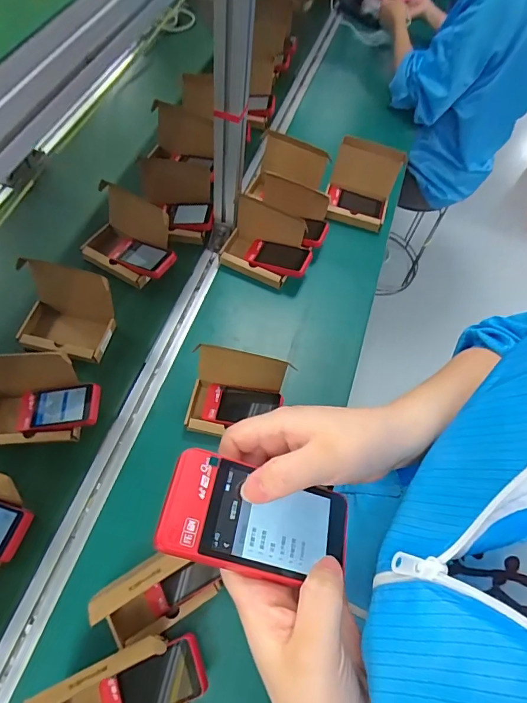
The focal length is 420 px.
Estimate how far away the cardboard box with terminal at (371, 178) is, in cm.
90.1
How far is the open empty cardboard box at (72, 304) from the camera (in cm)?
71.9
